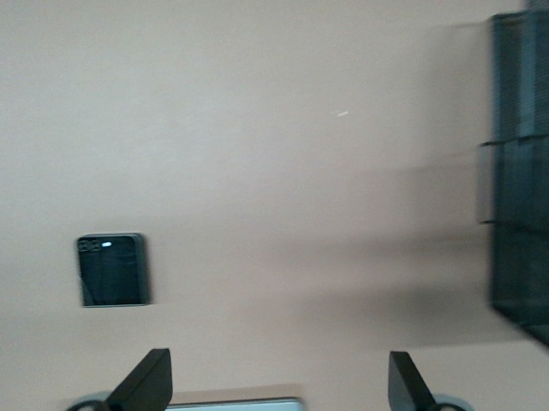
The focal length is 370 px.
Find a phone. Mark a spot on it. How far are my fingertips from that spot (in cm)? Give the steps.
Where the fingertips would meet: pixel (283, 360), depth: about 16.4 cm
Phone: pixel (111, 258), depth: about 42.0 cm
Forward = object depth - fingertip depth = 42.0 - 16.4 = 25.6 cm
Right of the fingertips: about -21.4 cm
Down from the fingertips: about -2.3 cm
Straight-line distance = sqrt(forward^2 + right^2 + down^2) = sqrt(25.6^2 + (-21.4)^2 + (-2.3)^2) = 33.4 cm
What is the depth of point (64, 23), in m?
0.393
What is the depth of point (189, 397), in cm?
45.1
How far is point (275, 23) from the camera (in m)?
0.396
